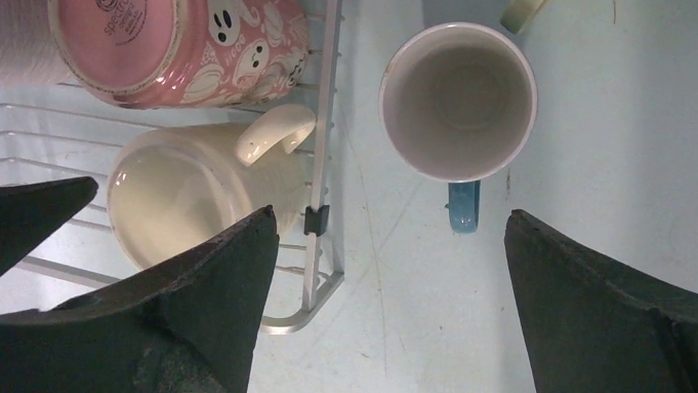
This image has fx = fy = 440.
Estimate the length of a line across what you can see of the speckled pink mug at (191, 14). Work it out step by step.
Real size: about 13.4 cm
Opposite edges: (49, 14), (303, 14)
Apparent size = 303 - 49 = 254 px
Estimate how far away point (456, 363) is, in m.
0.37
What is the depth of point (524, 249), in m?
0.13
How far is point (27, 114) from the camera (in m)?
0.43
